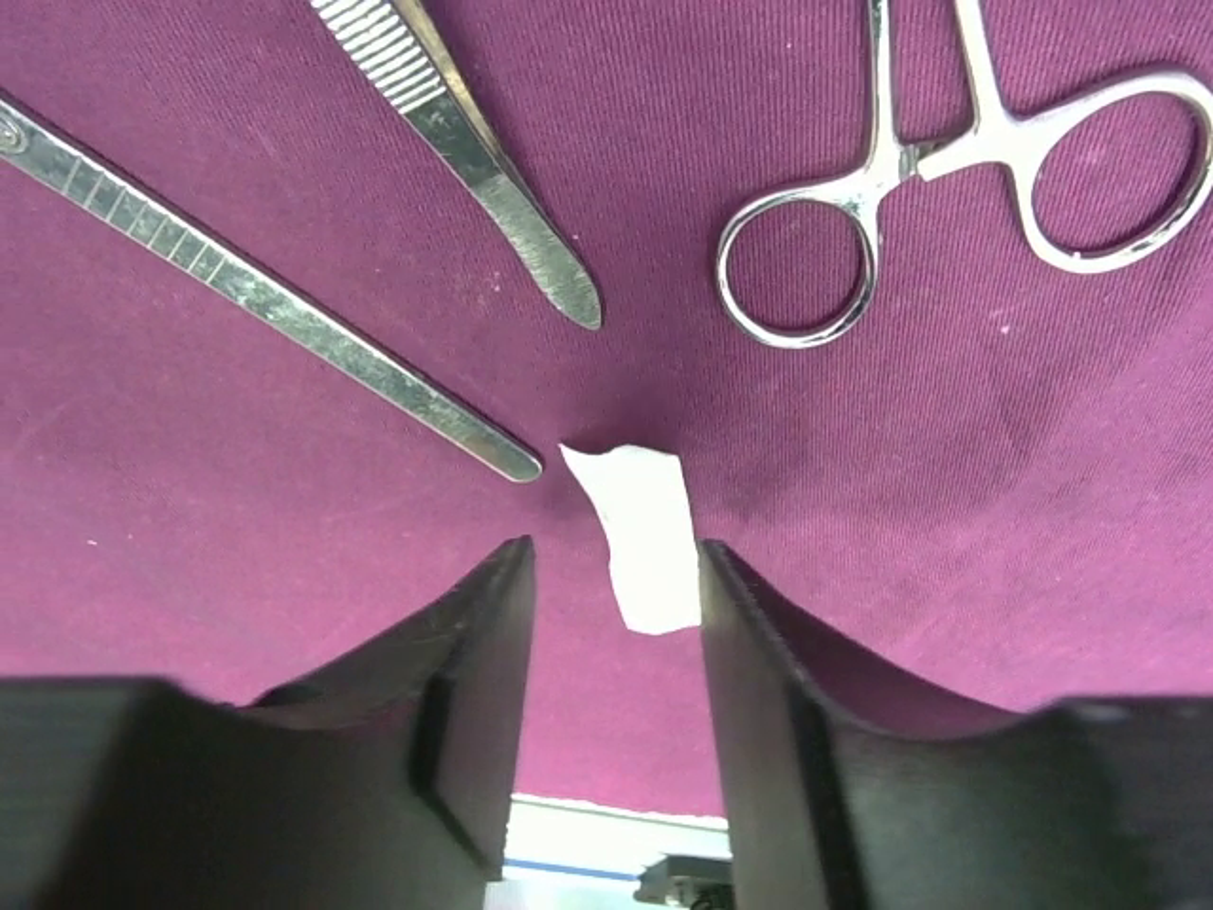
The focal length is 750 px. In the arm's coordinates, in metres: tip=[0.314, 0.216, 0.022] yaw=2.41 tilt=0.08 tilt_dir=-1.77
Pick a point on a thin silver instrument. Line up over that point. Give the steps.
Thin silver instrument: pixel (35, 150)
Where the gripper would land: (617, 511)
Error right in the image ≈ -0.078 m
Error up in the image ≈ 0.078 m
Image right, in the arm's axes = (cos(yaw), sin(yaw)) = (cos(2.41), sin(2.41)) = (-0.744, 0.668)
Image up, in the arm's axes = (-sin(yaw), cos(yaw)) = (-0.668, -0.744)
Move = error right * image right + error up * image up = -0.078 * (-0.744, 0.668) + 0.078 * (-0.668, -0.744) = (0.006, -0.110) m
Goal = tip + move = (0.314, 0.216) + (0.006, -0.110) = (0.320, 0.106) m
Length of the move = sqrt(0.006^2 + (-0.110)^2) = 0.110 m
Already lined up (within 0.02 m)? 0.110 >= 0.02, so no
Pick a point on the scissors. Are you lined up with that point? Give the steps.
Scissors: pixel (1009, 141)
Where the gripper would land: (617, 511)
Error right in the image ≈ 0.050 m
Error up in the image ≈ 0.082 m
Image right, in the arm's axes = (cos(yaw), sin(yaw)) = (cos(2.41), sin(2.41)) = (-0.744, 0.668)
Image up, in the arm's axes = (-sin(yaw), cos(yaw)) = (-0.668, -0.744)
Move = error right * image right + error up * image up = 0.050 * (-0.744, 0.668) + 0.082 * (-0.668, -0.744) = (-0.092, -0.028) m
Goal = tip + move = (0.314, 0.216) + (-0.092, -0.028) = (0.222, 0.188) m
Length of the move = sqrt((-0.092)^2 + (-0.028)^2) = 0.096 m
Lined up (within 0.02 m)? 0.096 >= 0.02, so no
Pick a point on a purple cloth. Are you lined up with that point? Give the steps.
Purple cloth: pixel (971, 482)
Where the gripper would land: (617, 511)
Error right in the image ≈ 0.070 m
Error up in the image ≈ 0.013 m
Image right, in the arm's axes = (cos(yaw), sin(yaw)) = (cos(2.41), sin(2.41)) = (-0.744, 0.668)
Image up, in the arm's axes = (-sin(yaw), cos(yaw)) = (-0.668, -0.744)
Move = error right * image right + error up * image up = 0.070 * (-0.744, 0.668) + 0.013 * (-0.668, -0.744) = (-0.061, 0.037) m
Goal = tip + move = (0.314, 0.216) + (-0.061, 0.037) = (0.253, 0.253) m
Length of the move = sqrt((-0.061)^2 + 0.037^2) = 0.071 m
Lined up (within 0.02 m)? 0.071 >= 0.02, so no
